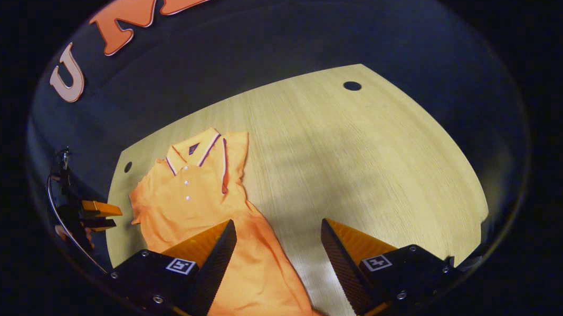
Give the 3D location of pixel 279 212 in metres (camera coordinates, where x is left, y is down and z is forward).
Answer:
(0.002, 0.104, 0.270)

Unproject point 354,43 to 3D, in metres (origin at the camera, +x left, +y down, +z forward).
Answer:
(-0.242, -0.415, 0.389)

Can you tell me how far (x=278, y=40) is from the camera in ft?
1.173

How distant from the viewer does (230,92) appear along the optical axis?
49.3 centimetres

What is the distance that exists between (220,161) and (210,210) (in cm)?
11.8

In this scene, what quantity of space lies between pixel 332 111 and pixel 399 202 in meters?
0.271

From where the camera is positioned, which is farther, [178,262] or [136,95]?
[136,95]

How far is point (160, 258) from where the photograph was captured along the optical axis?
0.197 feet

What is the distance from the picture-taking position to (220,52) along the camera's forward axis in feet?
1.140

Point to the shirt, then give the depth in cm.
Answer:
(198,196), 31.1 cm

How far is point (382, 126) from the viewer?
318mm

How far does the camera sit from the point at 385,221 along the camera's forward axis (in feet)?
0.707

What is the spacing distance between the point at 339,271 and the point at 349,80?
20.61 inches

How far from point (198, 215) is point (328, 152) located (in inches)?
11.43

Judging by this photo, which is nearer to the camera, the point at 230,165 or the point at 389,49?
the point at 230,165

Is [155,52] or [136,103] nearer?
[155,52]

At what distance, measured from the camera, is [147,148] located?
478mm

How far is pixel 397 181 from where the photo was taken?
0.246 meters
